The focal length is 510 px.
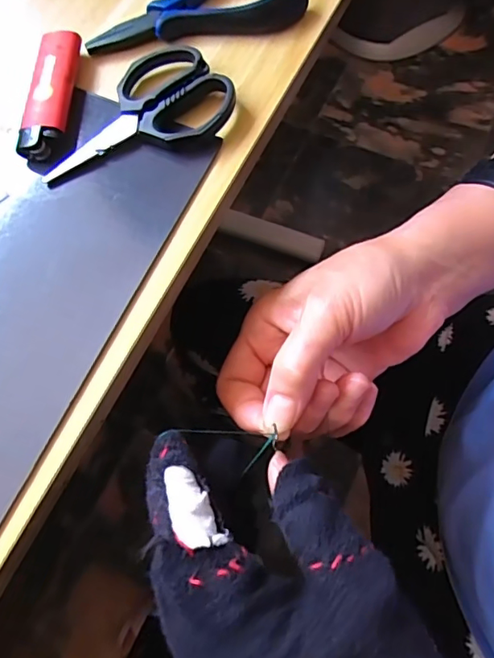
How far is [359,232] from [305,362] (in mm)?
1005

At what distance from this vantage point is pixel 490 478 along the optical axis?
36.3 cm

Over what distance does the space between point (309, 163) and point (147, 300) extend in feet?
3.661

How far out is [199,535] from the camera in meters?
0.199

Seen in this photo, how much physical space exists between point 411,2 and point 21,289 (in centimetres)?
127.9

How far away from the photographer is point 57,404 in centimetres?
22.7

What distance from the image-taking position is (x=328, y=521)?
0.220 meters

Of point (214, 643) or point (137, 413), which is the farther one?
point (137, 413)

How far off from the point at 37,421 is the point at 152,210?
10.6 cm

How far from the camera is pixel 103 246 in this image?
0.239 metres

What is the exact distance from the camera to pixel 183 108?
9.81 inches

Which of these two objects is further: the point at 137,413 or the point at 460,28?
the point at 460,28

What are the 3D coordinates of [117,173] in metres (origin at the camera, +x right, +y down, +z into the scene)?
(-0.062, -0.076, 0.243)

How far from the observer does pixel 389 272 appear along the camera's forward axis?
0.246 metres

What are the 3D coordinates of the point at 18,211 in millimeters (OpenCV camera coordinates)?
(-108, -56, 242)

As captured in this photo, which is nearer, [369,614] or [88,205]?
[369,614]

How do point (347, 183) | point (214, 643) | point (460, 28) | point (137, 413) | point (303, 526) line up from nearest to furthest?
point (214, 643), point (303, 526), point (137, 413), point (347, 183), point (460, 28)

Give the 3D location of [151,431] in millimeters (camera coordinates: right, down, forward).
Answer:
(-185, 194, 1043)

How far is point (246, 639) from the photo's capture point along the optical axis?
189mm

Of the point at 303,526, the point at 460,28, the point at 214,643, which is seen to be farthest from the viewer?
the point at 460,28

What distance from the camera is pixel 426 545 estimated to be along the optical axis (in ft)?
1.568

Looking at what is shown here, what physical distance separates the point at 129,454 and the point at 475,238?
0.878m
